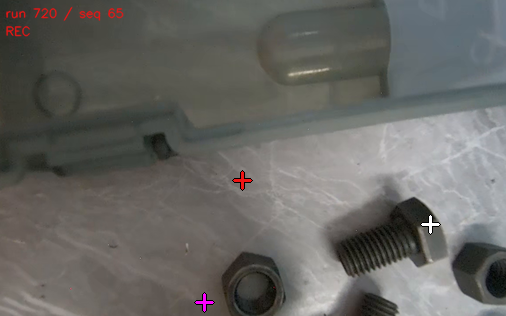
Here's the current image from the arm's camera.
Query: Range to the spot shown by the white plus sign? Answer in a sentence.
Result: From where the picture was taken, the spot shown by the white plus sign is about 98mm away.
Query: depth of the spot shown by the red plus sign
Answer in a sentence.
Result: The distance between the camera and the spot shown by the red plus sign comes out to 112mm.
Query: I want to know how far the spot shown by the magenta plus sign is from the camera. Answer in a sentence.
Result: Relative to the camera, the spot shown by the magenta plus sign sits at a depth of 109mm.
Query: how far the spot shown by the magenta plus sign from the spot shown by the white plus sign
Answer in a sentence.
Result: The estimated distance from the spot shown by the white plus sign to the spot shown by the magenta plus sign is 85mm.
